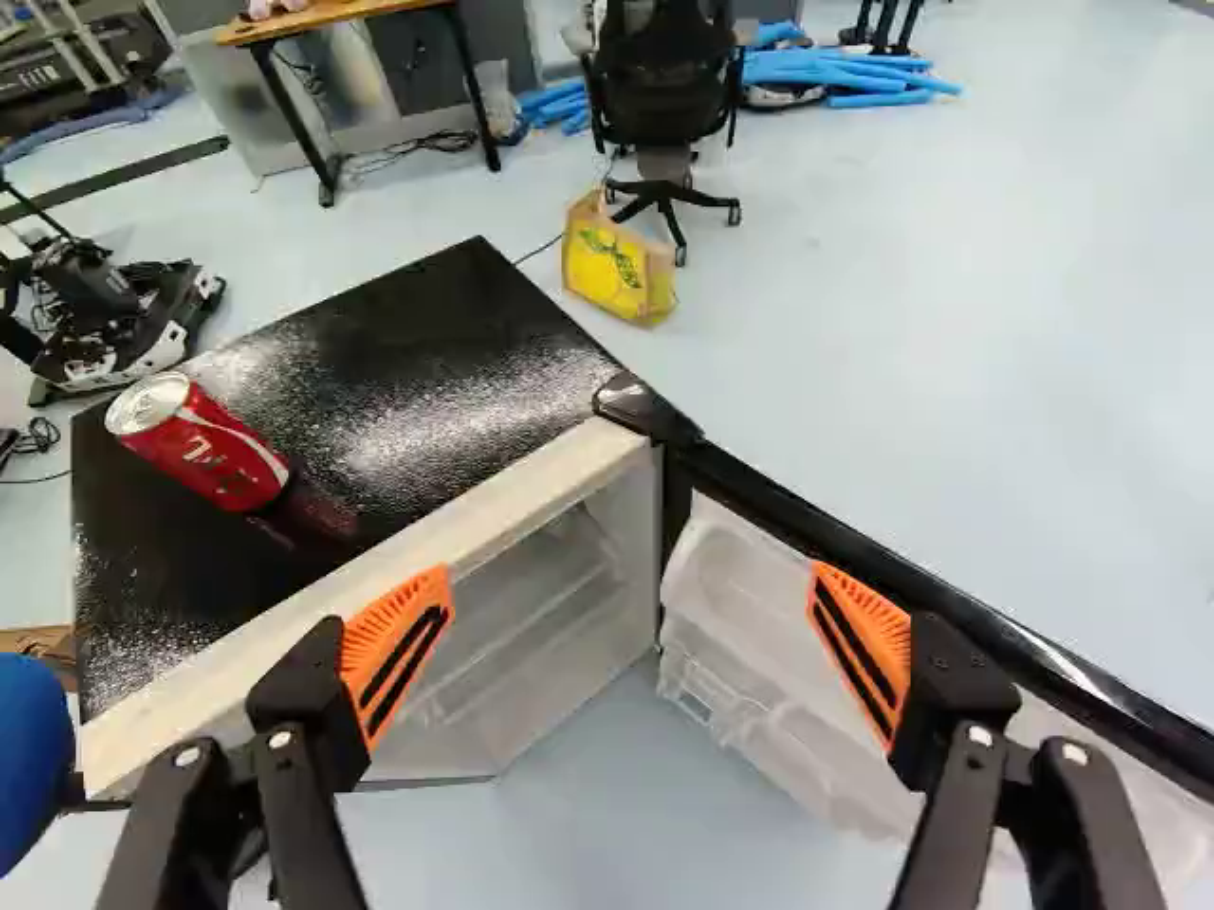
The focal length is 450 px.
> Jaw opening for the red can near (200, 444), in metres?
around 0.059 metres
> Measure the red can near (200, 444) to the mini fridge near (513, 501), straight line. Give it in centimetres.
around 21.1 centimetres
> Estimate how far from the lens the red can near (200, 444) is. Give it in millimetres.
around 302 millimetres
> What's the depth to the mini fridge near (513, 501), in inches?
around 13.7 inches
